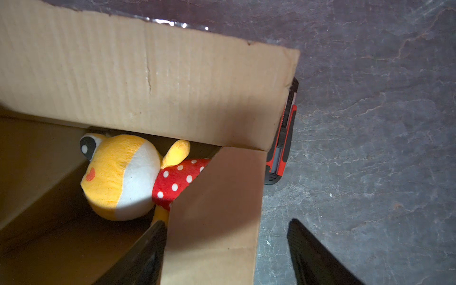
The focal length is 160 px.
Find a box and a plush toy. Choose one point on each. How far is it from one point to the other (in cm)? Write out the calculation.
Box: at (103, 71), depth ≈ 10.3 cm
Plush toy: at (132, 179), depth ≈ 18.4 cm
Offset across the image ≈ 8.9 cm
Depth offset = 18.4 - 10.3 = 8.1 cm
Straight-line distance = √(offset across the image² + depth offset²) = √(8.9² + 8.1²) = 12.0 cm
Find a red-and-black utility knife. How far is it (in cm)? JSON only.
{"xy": [279, 151], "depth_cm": 27.8}
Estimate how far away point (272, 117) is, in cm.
11.1
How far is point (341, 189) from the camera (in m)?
0.29
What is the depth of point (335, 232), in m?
0.29
